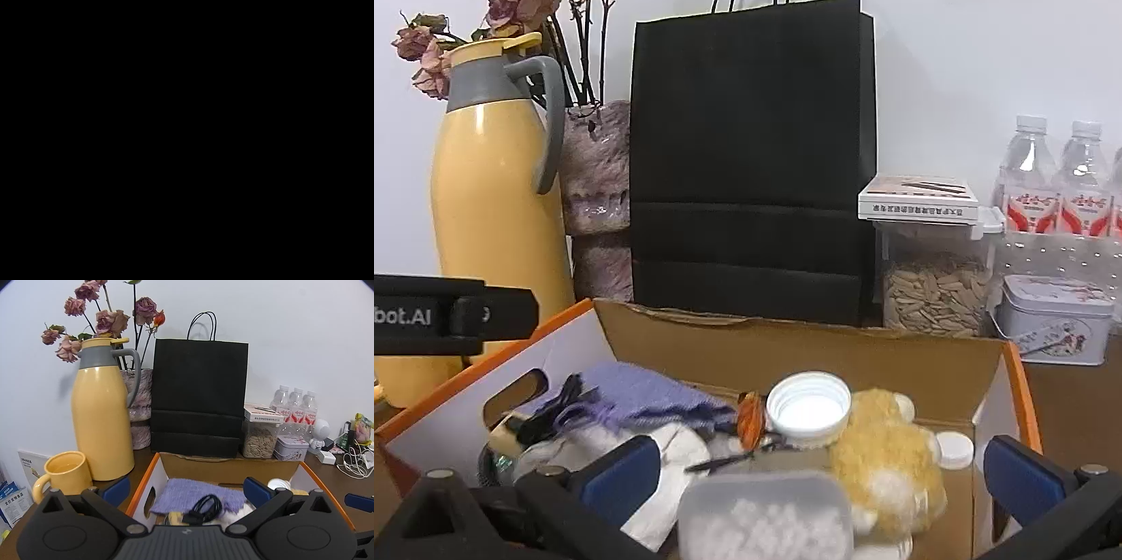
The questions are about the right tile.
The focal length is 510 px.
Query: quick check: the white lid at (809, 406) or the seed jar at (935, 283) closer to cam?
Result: It's the white lid.
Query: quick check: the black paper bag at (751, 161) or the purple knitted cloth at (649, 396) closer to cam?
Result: It's the purple knitted cloth.
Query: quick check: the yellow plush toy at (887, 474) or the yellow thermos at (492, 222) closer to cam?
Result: It's the yellow plush toy.
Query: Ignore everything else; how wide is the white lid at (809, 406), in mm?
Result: That'd be about 41mm.
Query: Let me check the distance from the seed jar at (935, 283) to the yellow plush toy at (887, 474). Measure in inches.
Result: I get 11.0in.
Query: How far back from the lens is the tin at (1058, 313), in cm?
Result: About 43.0cm from the camera.
